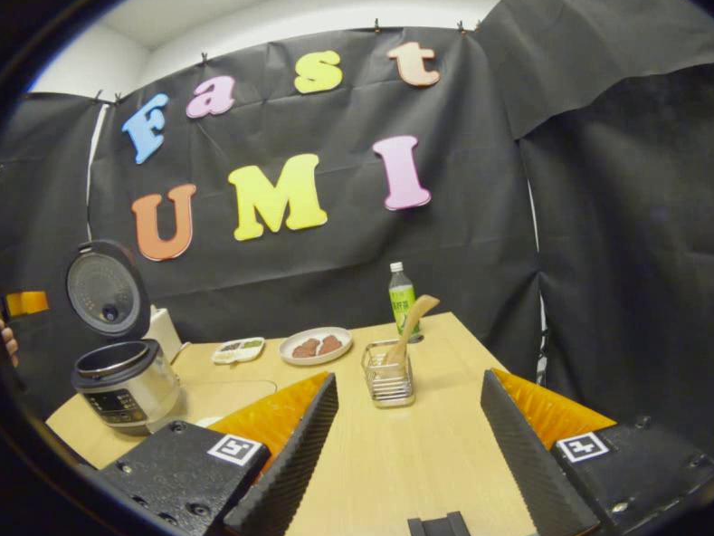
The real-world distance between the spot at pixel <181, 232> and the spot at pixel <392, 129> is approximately 94.5 centimetres.
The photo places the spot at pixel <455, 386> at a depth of 46.8 centimetres.
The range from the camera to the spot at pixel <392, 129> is 99.6 centimetres.
